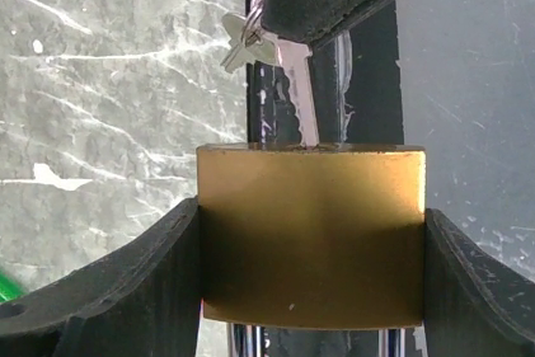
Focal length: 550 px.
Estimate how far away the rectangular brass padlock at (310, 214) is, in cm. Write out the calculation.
True span ≈ 4.4 cm
Edge pixels: (310, 149), (310, 328)
Apparent span = 328 - 149 = 179 px
Depth = focal length × true span / apparent span = 550 × 4.4 / 179 = 13.5 cm
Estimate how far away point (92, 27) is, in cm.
35.7
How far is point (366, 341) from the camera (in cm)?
40.8
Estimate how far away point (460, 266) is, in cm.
10.1
